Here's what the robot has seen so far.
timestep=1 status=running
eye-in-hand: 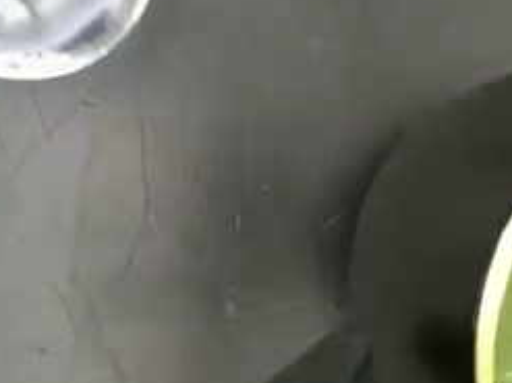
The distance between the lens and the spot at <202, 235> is 208 millimetres.
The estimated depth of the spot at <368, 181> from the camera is 209 millimetres.
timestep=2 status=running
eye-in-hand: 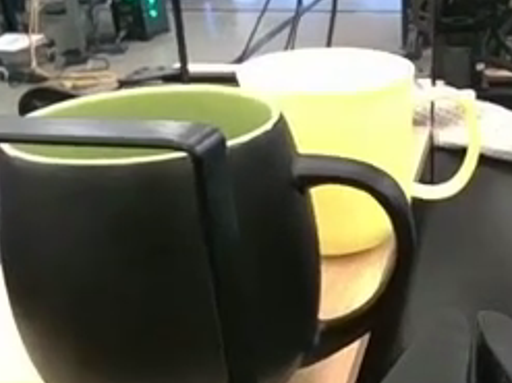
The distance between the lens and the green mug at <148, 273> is 213 millimetres.
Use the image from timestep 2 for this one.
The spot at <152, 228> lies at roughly 209 millimetres from the camera.
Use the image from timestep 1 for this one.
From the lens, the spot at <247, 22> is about 207 millimetres away.
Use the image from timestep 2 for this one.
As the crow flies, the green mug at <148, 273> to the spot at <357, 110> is 156 millimetres.
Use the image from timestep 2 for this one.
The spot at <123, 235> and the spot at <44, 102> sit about 575 millimetres from each other.
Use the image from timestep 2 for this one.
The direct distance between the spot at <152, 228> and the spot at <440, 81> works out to 552 millimetres.
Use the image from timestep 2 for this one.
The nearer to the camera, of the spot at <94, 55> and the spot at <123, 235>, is the spot at <123, 235>.
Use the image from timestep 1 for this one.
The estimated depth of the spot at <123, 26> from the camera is 200 millimetres.
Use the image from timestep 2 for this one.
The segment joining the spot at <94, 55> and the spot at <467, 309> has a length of 4619 millimetres.
